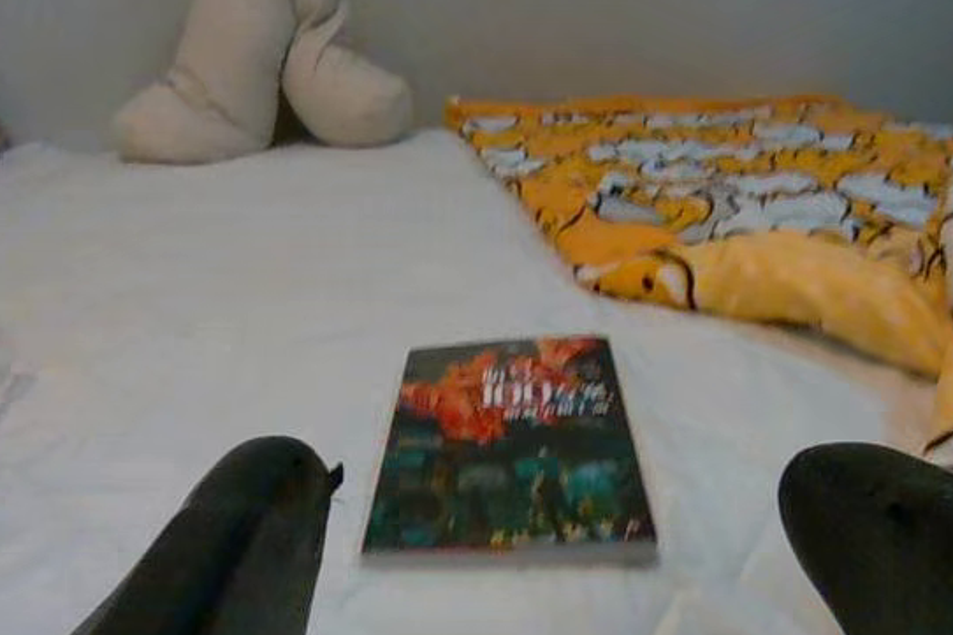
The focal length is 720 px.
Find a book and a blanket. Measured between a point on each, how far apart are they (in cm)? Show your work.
Book: at (509, 456), depth: about 39.7 cm
Blanket: at (684, 204), depth: about 78.2 cm
Gap in the image plane: about 31.5 cm
Depth gap = 78.2 - 39.7 = 38.5 cm
Total distance = sqrt(gap in the image plane^2 + depth gap^2) = sqrt(31.5^2 + 38.5^2) = 49.7 cm
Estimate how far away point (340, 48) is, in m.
1.151
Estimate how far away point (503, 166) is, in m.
0.986
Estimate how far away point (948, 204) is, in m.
0.486
